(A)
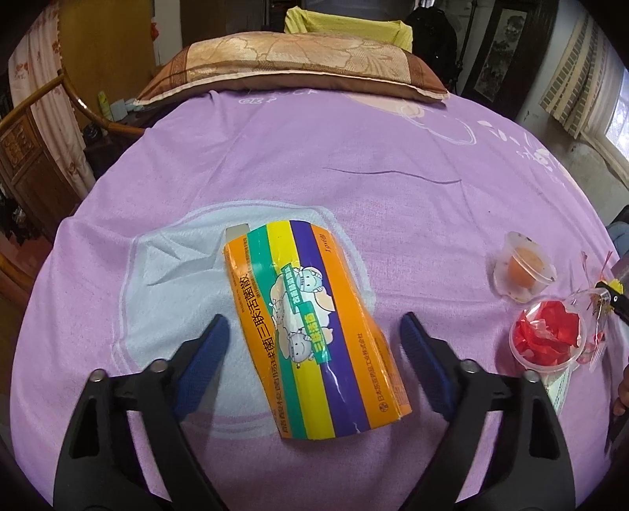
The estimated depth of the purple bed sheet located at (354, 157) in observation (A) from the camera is 0.223 metres.
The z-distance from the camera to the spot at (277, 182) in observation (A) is 0.189 metres.
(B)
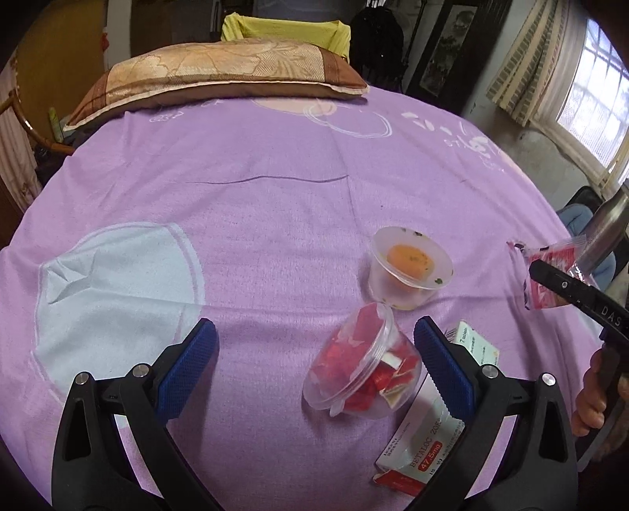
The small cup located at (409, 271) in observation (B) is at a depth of 0.132 metres.
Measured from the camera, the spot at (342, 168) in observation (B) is 0.246 metres away.
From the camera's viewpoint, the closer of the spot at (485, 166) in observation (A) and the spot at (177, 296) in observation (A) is the spot at (177, 296) in observation (A).
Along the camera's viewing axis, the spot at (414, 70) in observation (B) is 1.573 metres out.
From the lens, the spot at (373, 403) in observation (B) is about 0.083 metres away.
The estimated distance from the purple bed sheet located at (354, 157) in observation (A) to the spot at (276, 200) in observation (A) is 0.098 metres.
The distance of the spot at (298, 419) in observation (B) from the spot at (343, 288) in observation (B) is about 0.086 metres.
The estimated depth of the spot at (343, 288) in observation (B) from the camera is 0.156 metres.
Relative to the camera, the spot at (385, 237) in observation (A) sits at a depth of 0.164 metres.
